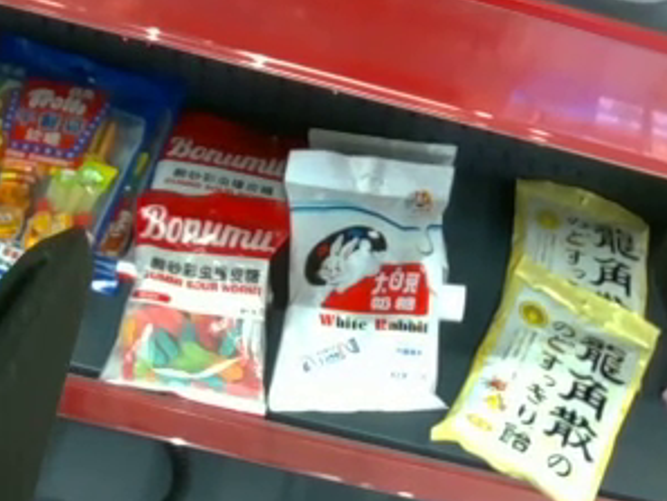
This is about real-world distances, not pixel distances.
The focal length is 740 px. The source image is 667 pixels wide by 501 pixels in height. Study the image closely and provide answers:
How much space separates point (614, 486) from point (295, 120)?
428 mm

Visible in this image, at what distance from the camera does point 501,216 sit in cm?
70.8

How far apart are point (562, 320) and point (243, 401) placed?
11.17 inches

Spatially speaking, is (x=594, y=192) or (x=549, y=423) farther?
(x=594, y=192)

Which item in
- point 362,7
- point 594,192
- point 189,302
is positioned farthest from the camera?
point 594,192

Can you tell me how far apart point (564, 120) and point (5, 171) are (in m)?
0.471

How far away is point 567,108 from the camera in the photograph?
29.6 cm

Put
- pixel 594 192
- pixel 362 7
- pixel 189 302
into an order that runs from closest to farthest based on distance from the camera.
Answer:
pixel 362 7
pixel 189 302
pixel 594 192

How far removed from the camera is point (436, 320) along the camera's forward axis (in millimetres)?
603

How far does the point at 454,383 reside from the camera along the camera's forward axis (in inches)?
23.79

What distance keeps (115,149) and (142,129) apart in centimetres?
3.5

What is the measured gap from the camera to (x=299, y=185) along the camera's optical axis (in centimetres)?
62.4

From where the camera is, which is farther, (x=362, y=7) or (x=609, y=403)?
(x=609, y=403)

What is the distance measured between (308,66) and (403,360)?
343 millimetres

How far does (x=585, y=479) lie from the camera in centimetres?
57.2

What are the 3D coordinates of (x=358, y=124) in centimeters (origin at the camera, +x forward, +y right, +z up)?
(70.4, 2.3, 11.8)

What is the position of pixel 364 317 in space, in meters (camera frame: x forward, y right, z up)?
(0.591, 0.025, -0.055)

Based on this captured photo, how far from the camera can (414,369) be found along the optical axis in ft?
1.931

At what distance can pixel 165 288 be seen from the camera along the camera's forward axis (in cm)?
57.7

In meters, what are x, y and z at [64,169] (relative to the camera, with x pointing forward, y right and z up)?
(0.611, -0.225, 0.067)

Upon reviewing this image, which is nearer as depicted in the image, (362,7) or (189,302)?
(362,7)

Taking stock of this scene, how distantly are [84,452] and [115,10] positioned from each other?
2.421ft

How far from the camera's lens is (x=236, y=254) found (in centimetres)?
58.8
